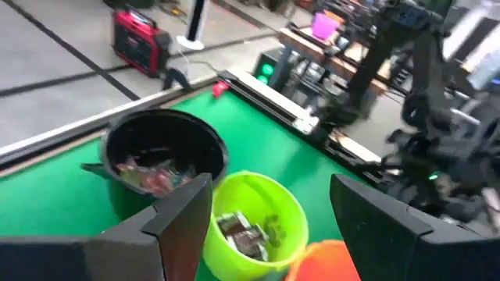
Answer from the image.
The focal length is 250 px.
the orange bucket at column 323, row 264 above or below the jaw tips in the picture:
Below
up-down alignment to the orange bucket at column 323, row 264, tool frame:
Down by 22.9 centimeters
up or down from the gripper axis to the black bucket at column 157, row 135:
Down
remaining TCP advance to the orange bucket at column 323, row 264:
18.2 centimeters
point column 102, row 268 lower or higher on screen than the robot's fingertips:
Lower
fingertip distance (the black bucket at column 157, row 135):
37.5 centimeters
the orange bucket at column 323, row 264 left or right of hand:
Right
